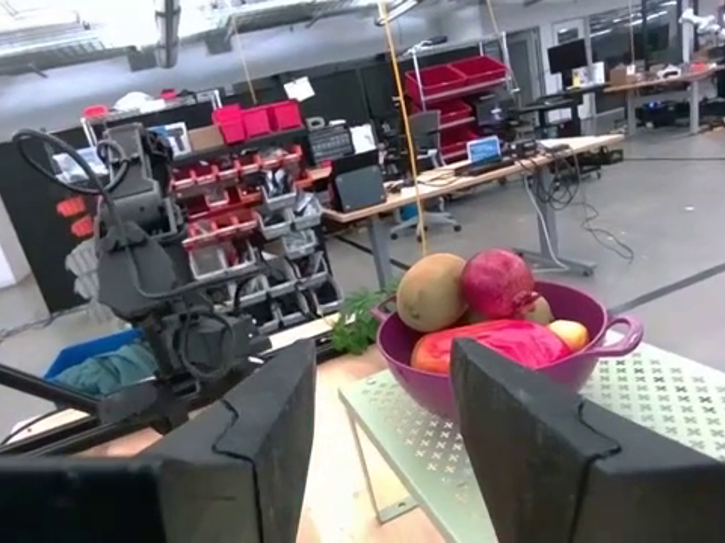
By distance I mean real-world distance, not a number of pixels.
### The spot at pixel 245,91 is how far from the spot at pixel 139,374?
3.69 meters

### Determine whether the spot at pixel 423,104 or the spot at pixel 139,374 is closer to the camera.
the spot at pixel 139,374

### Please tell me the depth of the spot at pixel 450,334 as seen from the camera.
0.34 meters

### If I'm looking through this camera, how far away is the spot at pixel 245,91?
4.91 meters

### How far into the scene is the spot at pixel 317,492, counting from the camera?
0.53 meters

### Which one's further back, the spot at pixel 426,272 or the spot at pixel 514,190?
the spot at pixel 514,190

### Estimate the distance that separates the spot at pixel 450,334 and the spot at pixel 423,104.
4.84 meters

